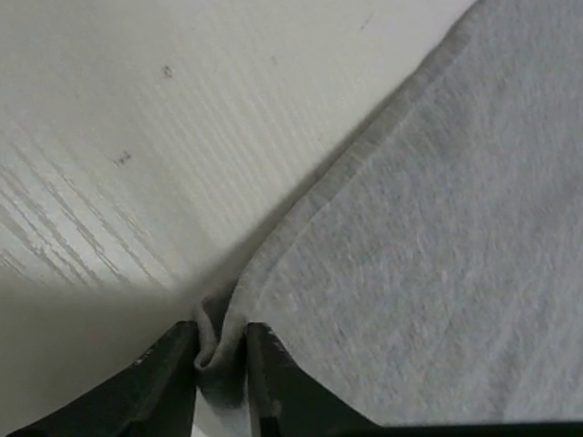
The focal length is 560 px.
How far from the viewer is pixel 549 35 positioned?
0.280 m

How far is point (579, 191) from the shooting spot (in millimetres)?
327

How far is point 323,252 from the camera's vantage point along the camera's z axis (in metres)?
0.179

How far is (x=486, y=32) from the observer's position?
24.0cm

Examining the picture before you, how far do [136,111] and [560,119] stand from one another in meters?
0.240

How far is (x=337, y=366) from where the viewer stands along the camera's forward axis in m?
0.194

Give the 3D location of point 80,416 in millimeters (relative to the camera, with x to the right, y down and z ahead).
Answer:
(-32, 30, 79)

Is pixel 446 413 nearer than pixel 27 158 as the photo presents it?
No

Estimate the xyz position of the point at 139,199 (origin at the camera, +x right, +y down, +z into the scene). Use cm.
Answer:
(-3.8, -0.5, 13.7)

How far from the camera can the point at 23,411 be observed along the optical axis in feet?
0.391

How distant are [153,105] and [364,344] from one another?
0.117 meters

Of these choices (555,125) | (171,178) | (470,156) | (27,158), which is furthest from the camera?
(555,125)

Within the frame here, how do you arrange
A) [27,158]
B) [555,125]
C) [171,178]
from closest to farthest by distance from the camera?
[27,158] < [171,178] < [555,125]

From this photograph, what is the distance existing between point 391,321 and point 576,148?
0.563ft

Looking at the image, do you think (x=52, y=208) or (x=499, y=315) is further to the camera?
(x=499, y=315)

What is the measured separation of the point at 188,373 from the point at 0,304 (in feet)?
0.144

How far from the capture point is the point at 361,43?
18.9cm

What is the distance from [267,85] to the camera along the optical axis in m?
0.162

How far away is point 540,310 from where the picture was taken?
30.7 cm

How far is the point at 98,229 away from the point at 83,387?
0.039 meters

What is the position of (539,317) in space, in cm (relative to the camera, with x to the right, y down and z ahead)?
(13.1, 5.3, 30.6)

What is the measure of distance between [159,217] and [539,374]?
0.257m

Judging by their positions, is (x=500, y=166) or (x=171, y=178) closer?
(x=171, y=178)
